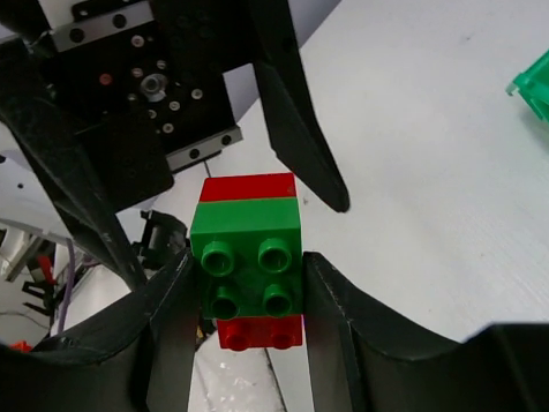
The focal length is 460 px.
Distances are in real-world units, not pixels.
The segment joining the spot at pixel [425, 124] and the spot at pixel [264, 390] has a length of 14 in.
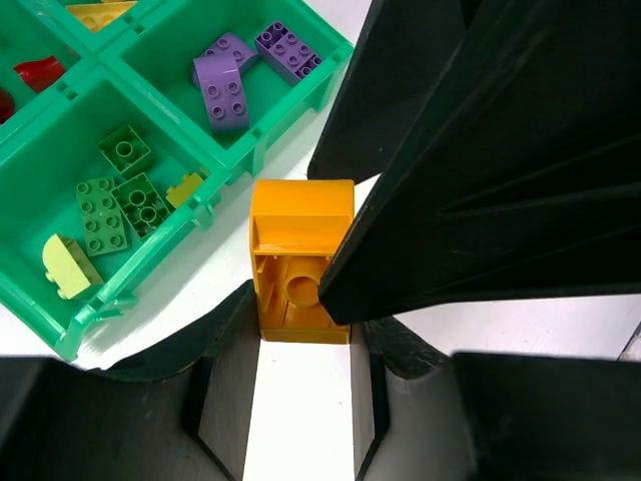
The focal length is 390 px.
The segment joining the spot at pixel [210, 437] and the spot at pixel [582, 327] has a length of 17 in.
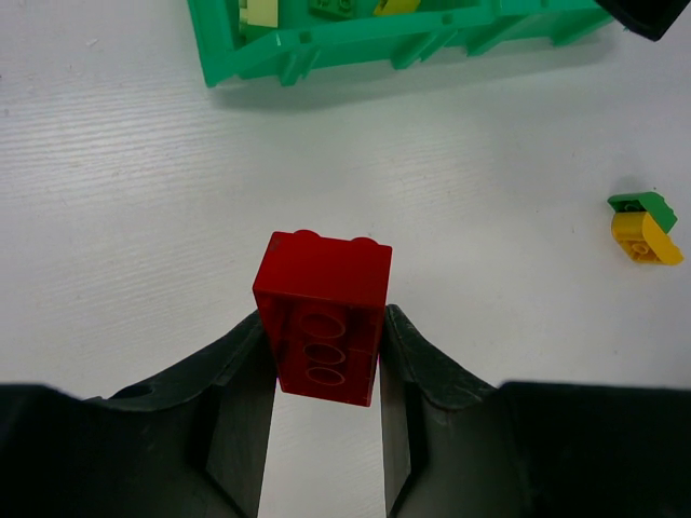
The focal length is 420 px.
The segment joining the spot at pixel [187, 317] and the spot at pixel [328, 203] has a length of 5 in.
